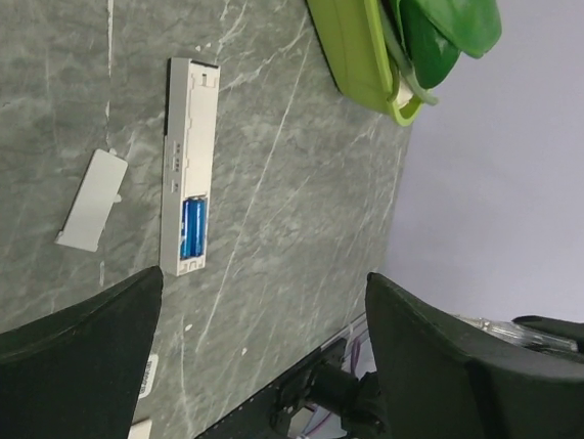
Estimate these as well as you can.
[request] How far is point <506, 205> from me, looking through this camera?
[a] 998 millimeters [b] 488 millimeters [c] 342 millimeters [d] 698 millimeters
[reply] [d] 698 millimeters
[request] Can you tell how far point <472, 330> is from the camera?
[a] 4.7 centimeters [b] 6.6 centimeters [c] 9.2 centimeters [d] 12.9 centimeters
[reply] [c] 9.2 centimeters
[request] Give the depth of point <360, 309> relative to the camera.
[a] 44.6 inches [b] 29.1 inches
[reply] [b] 29.1 inches
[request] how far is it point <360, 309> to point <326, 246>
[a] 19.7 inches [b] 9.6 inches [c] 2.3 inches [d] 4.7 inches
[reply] [b] 9.6 inches
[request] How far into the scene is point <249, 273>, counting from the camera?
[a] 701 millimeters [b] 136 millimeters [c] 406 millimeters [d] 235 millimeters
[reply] [c] 406 millimeters
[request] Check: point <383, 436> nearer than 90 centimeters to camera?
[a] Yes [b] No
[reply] [a] Yes
